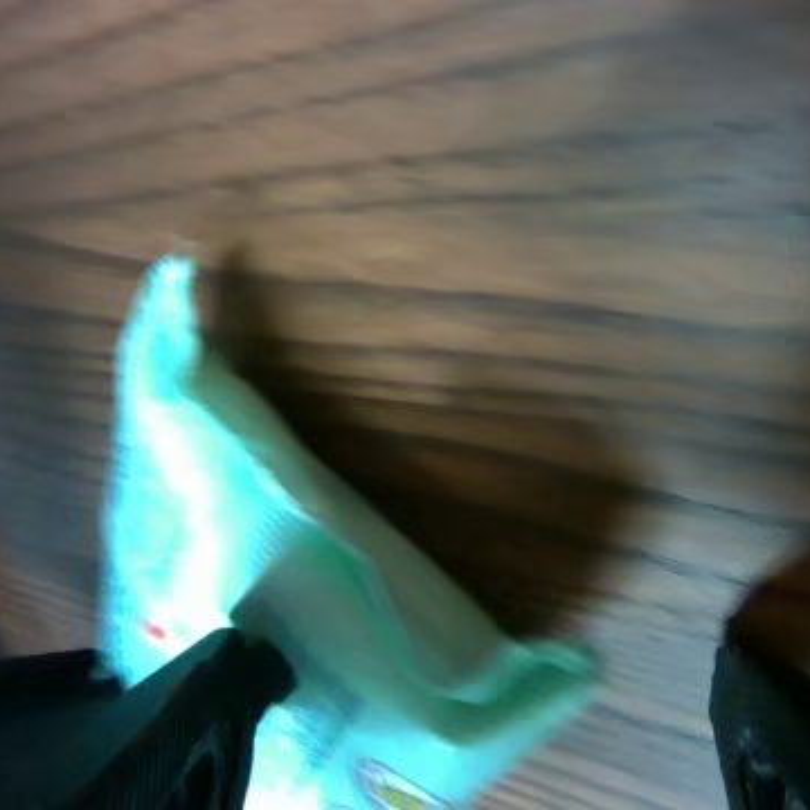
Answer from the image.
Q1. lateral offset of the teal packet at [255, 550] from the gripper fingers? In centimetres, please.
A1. Best guess: 3.1 cm left.

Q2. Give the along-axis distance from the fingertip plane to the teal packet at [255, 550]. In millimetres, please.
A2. The teal packet at [255, 550] is 7 mm ahead.

